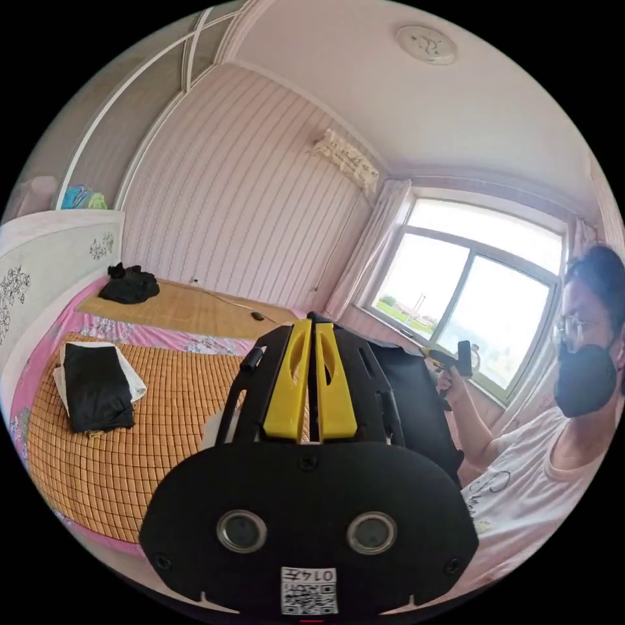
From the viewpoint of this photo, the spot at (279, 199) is 170 cm away.
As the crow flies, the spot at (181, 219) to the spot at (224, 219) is 42 cm.
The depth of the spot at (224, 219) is 152 cm.
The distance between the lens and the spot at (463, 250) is 164 cm.
